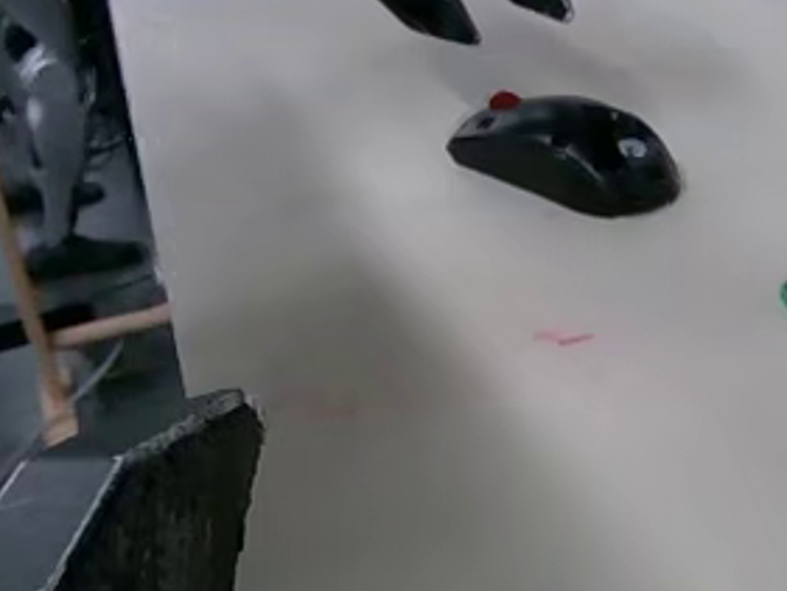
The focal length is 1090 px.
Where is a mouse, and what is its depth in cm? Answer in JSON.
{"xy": [581, 152], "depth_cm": 46.4}
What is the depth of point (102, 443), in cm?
7.6
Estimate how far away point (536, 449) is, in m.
0.342
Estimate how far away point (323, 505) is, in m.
0.322
